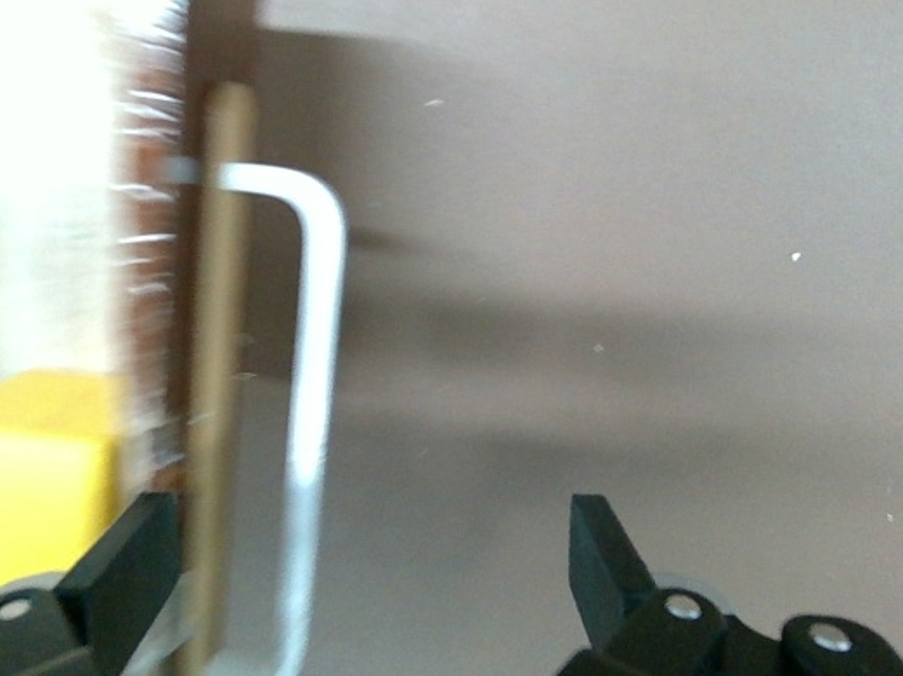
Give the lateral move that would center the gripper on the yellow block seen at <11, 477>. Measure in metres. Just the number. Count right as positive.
-0.096
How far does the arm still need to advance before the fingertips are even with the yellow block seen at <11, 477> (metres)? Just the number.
0.012
